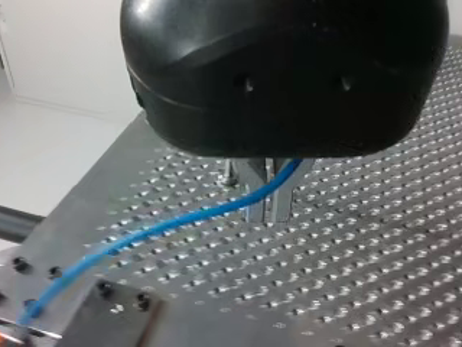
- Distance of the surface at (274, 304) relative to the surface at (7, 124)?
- ~160.4 cm.
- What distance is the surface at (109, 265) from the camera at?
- ~34.0 cm.
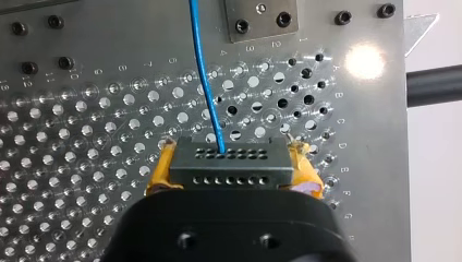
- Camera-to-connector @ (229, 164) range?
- ~12.1 cm.
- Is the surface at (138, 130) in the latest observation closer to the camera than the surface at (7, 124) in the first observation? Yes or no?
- Yes.
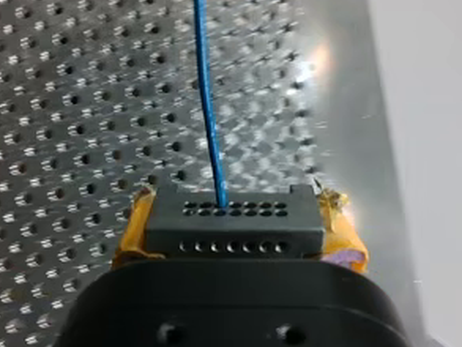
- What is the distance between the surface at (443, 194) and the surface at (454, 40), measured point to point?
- ~11.2 cm.
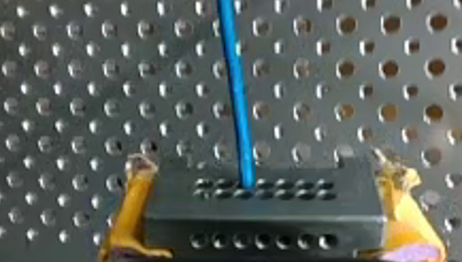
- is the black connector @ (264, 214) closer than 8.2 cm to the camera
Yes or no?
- No.
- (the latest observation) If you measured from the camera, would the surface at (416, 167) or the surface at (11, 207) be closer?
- The surface at (416, 167).
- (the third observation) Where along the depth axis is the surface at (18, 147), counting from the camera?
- ~30.5 cm.
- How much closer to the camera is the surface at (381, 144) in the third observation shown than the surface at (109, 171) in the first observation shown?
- 9.9 cm.
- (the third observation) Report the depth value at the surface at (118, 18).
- ~31.4 cm.
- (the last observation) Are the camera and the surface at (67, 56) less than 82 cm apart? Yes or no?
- Yes.
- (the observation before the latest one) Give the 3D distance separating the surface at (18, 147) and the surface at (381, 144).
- ~24.2 cm.
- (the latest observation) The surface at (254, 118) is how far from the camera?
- ~30.8 cm.
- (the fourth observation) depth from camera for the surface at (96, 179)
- ~34.0 cm.
